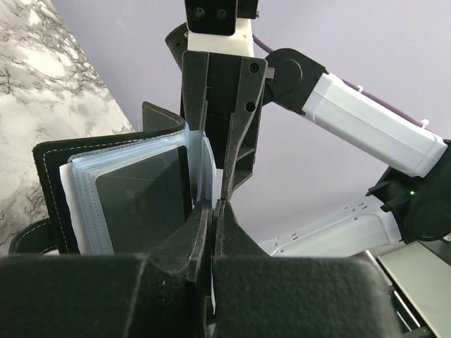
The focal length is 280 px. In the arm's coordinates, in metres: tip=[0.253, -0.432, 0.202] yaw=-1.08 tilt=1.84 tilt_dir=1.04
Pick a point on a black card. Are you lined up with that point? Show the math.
Black card: pixel (144, 195)
Spot straight below the gripper: (164, 231)
Gap right in the picture ≈ -0.024 m
Gap up in the picture ≈ -0.001 m
Picture right, in the arm's axes = (cos(yaw), sin(yaw)) = (cos(-1.08), sin(-1.08)) = (0.471, -0.882)
Picture up, in the arm's axes = (-sin(yaw), cos(yaw)) = (0.882, 0.471)
Move = gap right × picture right + gap up × picture up = -0.024 × (0.471, -0.882) + (-0.001) × (0.882, 0.471) = (-0.012, 0.021) m
Goal = tip + move = (0.253, -0.432) + (-0.012, 0.021) = (0.241, -0.411) m
Distance to move = √((-0.012)² + 0.021²) = 0.024 m
Lined up (within 0.02 m)? 0.024 ≥ 0.02, so no
